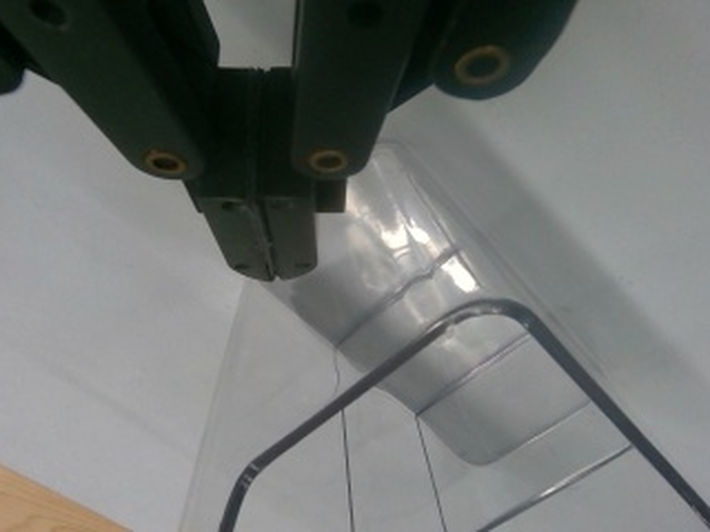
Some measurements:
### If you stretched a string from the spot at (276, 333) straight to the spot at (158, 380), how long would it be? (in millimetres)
46 mm

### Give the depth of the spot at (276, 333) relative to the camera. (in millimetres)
159 mm

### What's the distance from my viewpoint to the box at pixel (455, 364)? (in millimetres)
170 mm

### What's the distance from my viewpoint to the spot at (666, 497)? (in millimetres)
213 mm

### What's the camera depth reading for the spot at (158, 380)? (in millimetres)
164 mm

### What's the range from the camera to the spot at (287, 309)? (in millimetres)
153 mm

